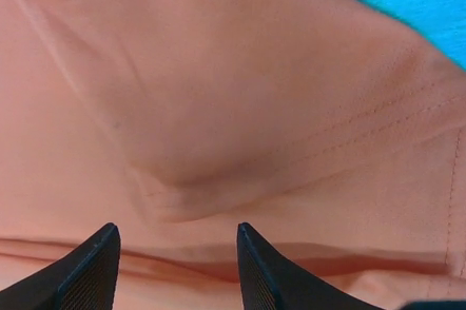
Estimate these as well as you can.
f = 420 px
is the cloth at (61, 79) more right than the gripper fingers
Nope

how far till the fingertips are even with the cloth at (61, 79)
~7 cm

